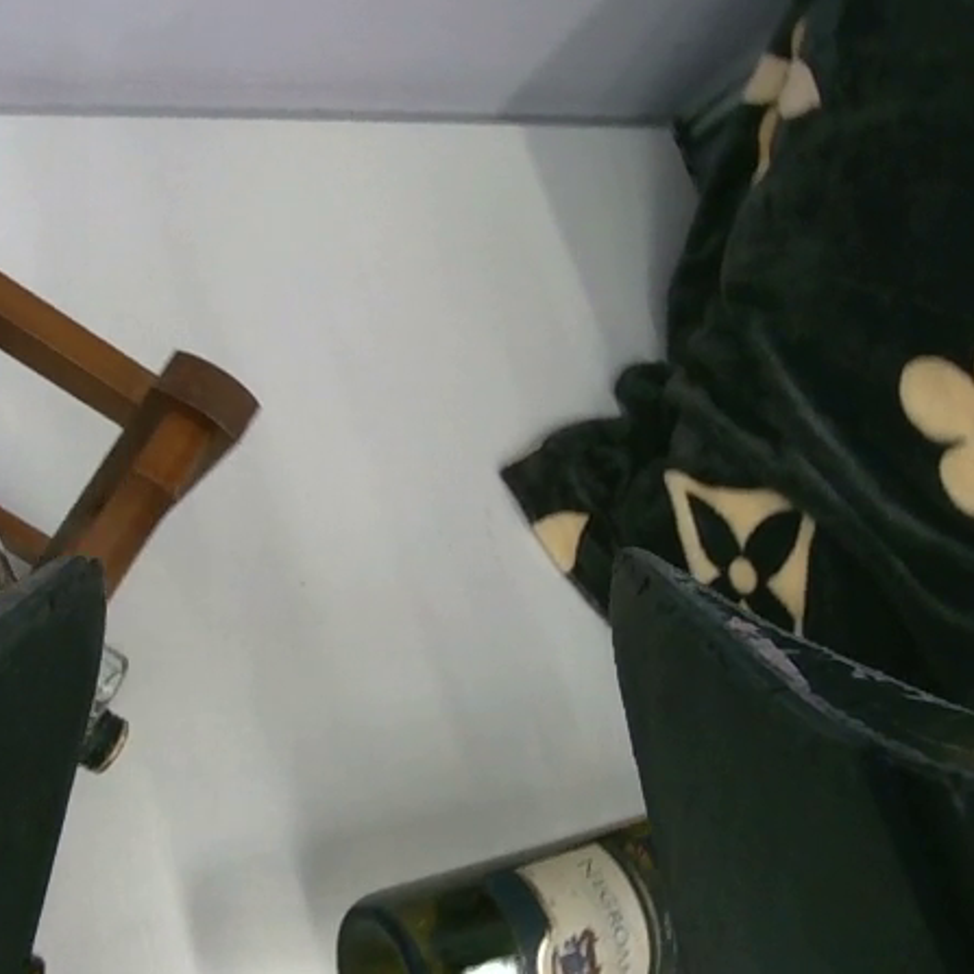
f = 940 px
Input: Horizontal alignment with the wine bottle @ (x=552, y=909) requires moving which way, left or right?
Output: right
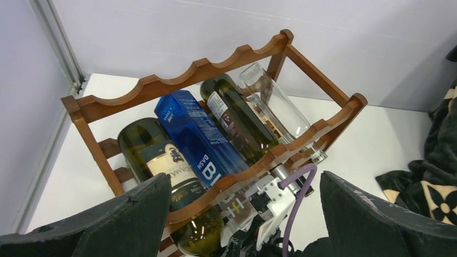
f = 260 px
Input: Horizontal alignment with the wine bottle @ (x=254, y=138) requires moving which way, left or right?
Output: right
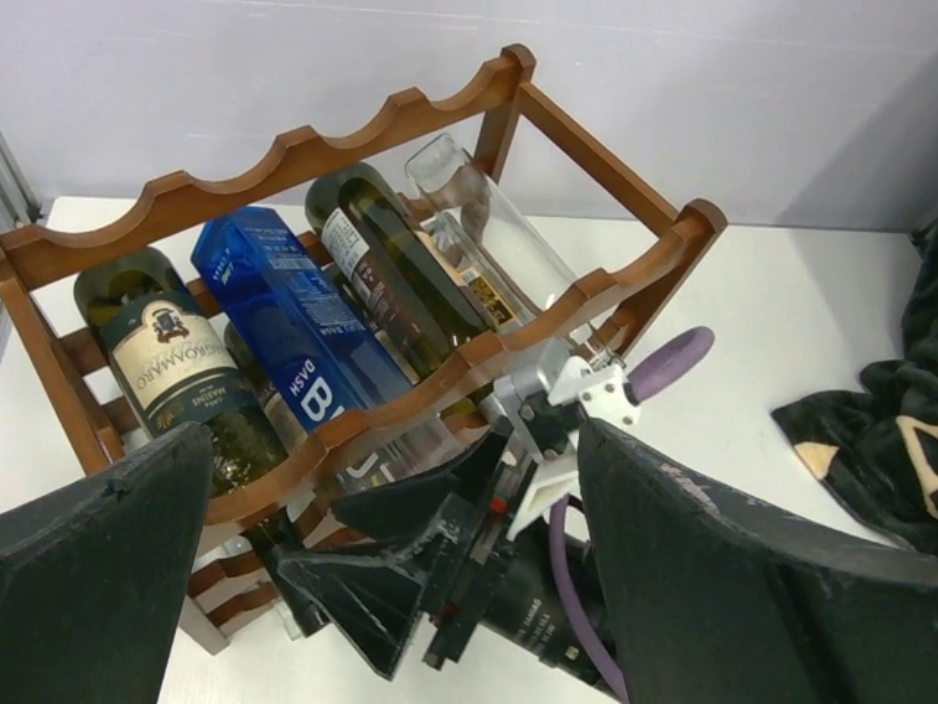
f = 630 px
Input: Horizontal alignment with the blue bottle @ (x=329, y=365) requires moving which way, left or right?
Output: left
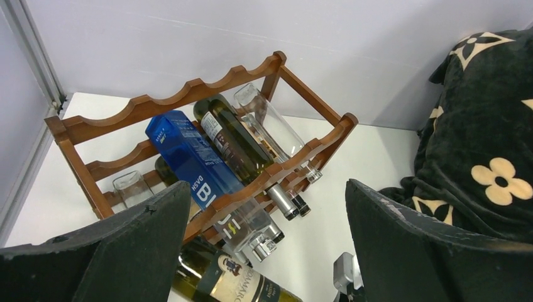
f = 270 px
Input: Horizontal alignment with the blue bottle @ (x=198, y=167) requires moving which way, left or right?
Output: left
